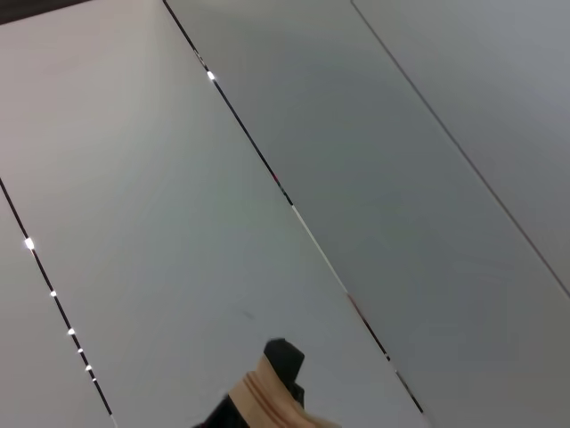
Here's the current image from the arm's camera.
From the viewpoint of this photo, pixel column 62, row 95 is 90.7 cm away.
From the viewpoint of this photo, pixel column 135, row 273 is 82.6 cm away.
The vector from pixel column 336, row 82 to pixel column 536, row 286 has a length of 36.1 cm.
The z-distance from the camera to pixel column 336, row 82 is 73.9 cm.
